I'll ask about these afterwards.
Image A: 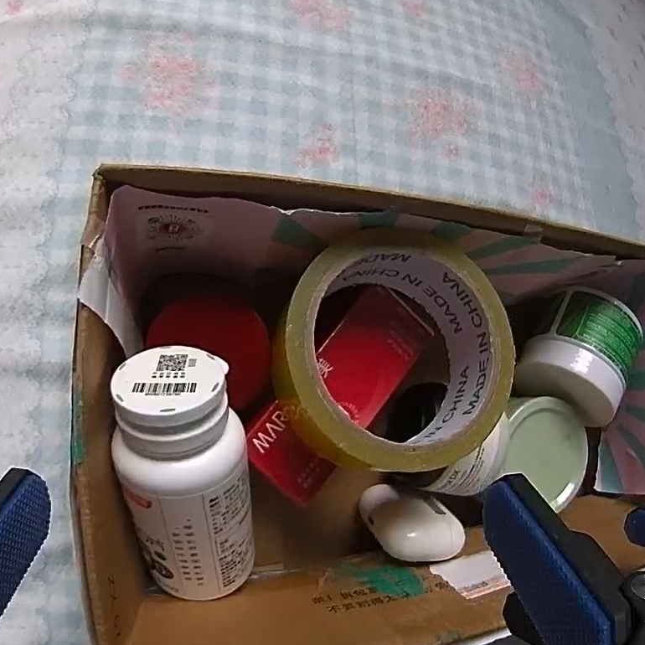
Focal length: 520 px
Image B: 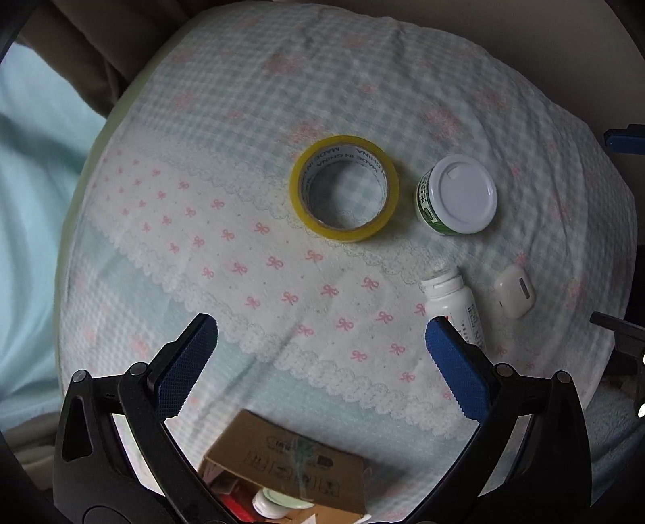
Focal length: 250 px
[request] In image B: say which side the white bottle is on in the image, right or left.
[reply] right
